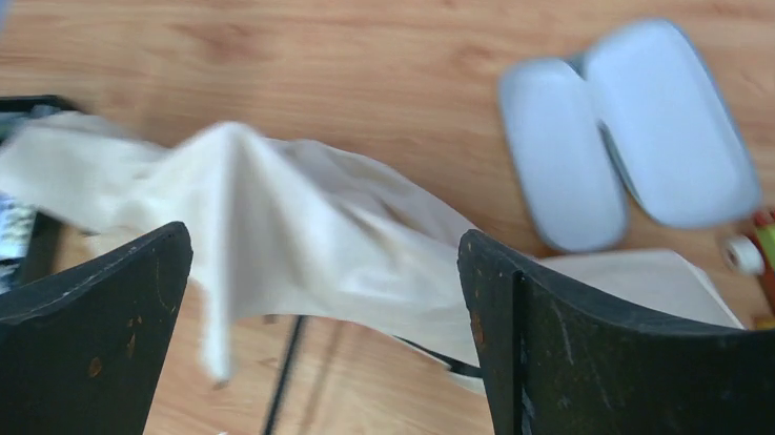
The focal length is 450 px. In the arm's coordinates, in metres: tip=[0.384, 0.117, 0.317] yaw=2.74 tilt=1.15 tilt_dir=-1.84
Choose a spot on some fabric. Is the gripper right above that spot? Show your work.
Fabric: pixel (365, 222)
Where the gripper would land: (386, 260)
Error right in the image ≈ -0.011 m
Error up in the image ≈ 0.021 m
Image right, in the arm's axes = (cos(yaw), sin(yaw)) = (cos(2.74), sin(2.74)) = (-0.920, 0.391)
Image up, in the arm's axes = (-sin(yaw), cos(yaw)) = (-0.391, -0.920)
Move = error right × image right + error up × image up = -0.011 × (-0.920, 0.391) + 0.021 × (-0.391, -0.920) = (0.002, -0.024) m
Goal = tip + move = (0.384, 0.117) + (0.002, -0.024) = (0.386, 0.093) m
Distance to move = √(0.002² + (-0.024)²) = 0.024 m
Lined up (within 0.02 m)? 0.024 ≥ 0.02, so no
